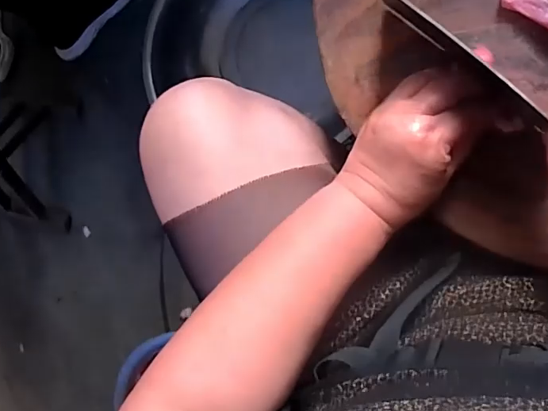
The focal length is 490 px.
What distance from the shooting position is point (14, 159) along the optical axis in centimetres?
91.0

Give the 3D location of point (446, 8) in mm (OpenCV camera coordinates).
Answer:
(131, -167, 365)

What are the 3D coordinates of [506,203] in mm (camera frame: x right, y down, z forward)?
(181, -4, 351)

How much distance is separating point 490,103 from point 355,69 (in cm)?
11.5

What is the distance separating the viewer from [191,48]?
0.789 metres

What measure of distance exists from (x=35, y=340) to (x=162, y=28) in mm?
733

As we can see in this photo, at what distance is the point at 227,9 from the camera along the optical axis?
793mm

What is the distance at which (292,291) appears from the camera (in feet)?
1.016

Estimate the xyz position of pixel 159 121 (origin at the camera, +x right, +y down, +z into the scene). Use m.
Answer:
(-0.096, -0.066, 0.385)

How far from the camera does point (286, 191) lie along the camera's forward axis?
387 millimetres

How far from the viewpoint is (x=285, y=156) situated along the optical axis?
15.25 inches

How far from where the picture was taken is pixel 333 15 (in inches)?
15.29

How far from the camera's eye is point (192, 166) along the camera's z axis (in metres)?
0.369

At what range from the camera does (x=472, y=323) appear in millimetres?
300
